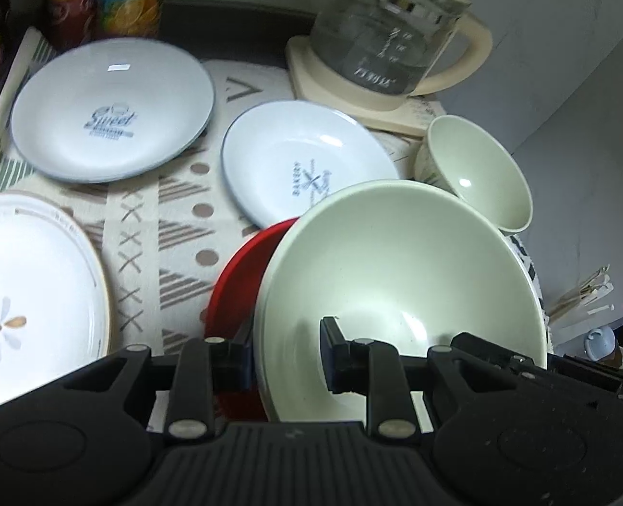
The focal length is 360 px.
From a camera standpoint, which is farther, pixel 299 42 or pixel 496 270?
pixel 299 42

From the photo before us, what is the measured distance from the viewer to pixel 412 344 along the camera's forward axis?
7.78 inches

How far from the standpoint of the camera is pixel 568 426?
2.10 inches

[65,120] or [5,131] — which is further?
[65,120]

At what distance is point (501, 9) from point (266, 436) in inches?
27.84

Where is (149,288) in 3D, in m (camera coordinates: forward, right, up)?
(0.244, -0.119, -0.027)

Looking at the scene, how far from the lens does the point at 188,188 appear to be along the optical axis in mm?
292

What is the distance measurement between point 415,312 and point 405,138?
0.296m

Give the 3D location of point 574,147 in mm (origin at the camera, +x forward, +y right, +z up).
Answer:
(743, 721, 277)

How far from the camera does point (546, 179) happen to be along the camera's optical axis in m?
0.848

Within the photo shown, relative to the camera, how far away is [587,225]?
29.01 inches

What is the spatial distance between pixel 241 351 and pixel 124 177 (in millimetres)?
209

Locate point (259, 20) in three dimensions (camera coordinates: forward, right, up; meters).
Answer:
(0.404, -0.066, 0.314)

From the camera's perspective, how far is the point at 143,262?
25.0cm

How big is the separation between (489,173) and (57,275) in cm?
45.4

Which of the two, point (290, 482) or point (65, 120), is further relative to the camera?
point (65, 120)

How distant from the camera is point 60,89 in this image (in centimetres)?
26.3

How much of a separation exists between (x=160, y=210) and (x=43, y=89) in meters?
0.187

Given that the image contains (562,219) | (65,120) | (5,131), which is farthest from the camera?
(562,219)

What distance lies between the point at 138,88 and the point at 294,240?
299 mm

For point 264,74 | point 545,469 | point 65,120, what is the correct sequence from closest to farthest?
point 545,469, point 65,120, point 264,74

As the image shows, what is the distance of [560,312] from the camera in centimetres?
63.4

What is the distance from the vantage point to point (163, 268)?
0.254 m
